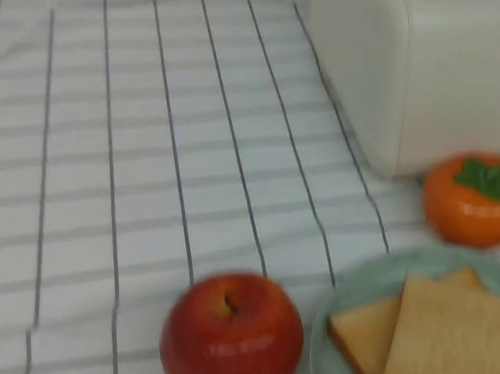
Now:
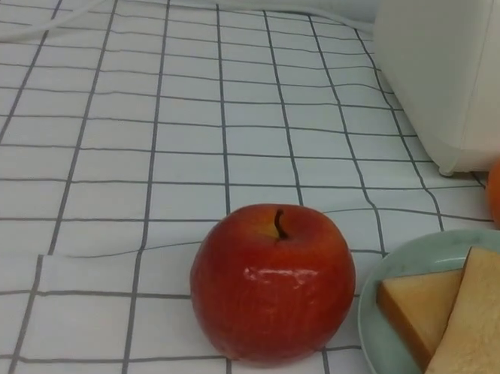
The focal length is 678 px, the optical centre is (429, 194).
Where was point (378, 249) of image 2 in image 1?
[327, 275]
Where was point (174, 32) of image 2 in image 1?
[115, 39]
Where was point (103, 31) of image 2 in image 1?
[45, 49]
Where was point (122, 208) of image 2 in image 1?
[93, 260]
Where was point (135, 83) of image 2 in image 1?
[85, 110]
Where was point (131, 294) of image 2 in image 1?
[113, 360]
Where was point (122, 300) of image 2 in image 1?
[106, 368]
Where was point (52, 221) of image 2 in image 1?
[32, 286]
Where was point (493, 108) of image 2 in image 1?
[423, 132]
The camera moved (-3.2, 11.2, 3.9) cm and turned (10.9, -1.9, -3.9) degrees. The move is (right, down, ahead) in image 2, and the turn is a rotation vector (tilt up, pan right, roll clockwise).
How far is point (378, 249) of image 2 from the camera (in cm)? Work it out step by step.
Match in image 1: (327, 275)
Lens distortion: small
Without the rotation = (327, 275) rotated by (-10.9, 1.9, 3.9) degrees = (336, 403)
Disparity in y = 403 - 249 = 154 px
Pixels from centre = 403 - 194 = 209 px
Depth = (focal length * move down - pixels from centre * move ahead) / disparity = (678 * 11.2 - 209 * 3.9) / 154 = (7593.6 - 815.1) / 154 = 6778.5 / 154 = 44.0 cm
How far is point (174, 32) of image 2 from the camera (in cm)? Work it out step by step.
Match in image 1: (115, 39)
Lens distortion: small
Without the rotation = (115, 39) rotated by (-10.9, 1.9, 3.9) degrees = (156, 153)
Disparity in y = 153 - 32 = 121 px
Pixels from centre = 153 - 194 = -41 px
Depth = (focal length * move down - pixels from centre * move ahead) / disparity = (678 * 11.2 - (-41) * 3.9) / 121 = (7593.6 - (-159.9)) / 121 = 7753.5 / 121 = 64.1 cm
